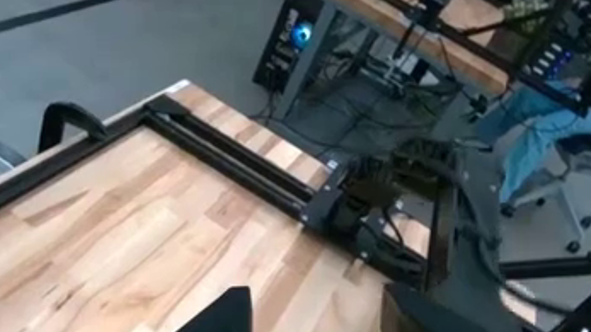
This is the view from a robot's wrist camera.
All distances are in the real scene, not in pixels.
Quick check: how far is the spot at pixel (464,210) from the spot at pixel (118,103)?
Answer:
2.280 m
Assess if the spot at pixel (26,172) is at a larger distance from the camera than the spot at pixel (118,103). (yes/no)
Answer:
No
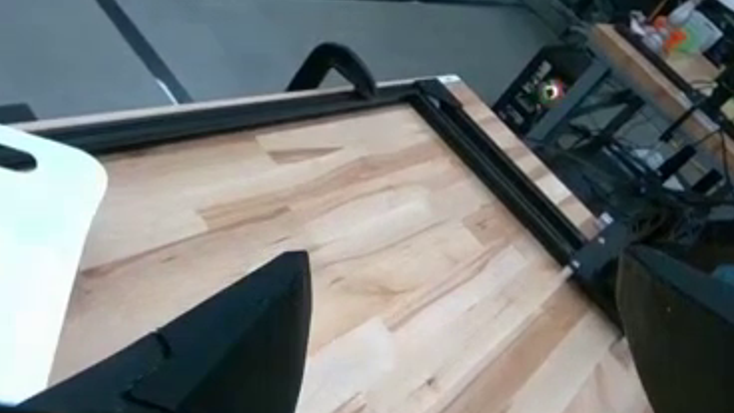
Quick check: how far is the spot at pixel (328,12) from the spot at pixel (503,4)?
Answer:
2.285 m
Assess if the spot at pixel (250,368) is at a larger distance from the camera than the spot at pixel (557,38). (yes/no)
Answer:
No
